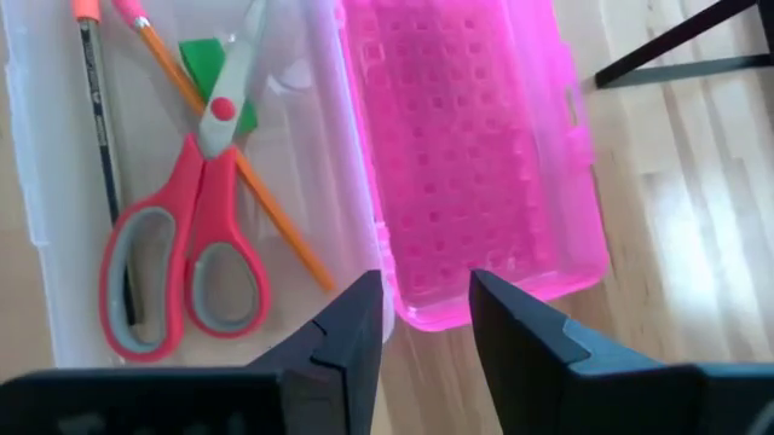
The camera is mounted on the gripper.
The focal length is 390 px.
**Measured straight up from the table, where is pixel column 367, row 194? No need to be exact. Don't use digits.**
Three centimetres

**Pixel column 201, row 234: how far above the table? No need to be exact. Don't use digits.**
Two centimetres

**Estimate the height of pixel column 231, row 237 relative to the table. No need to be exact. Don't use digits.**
Two centimetres

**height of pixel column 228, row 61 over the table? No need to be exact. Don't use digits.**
Two centimetres

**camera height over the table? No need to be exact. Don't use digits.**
Twenty-two centimetres

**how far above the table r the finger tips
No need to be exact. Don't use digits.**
Eleven centimetres

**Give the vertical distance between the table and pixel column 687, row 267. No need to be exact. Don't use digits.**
Zero centimetres

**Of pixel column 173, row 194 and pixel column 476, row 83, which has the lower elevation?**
Pixel column 476, row 83

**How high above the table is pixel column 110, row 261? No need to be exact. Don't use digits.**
Two centimetres

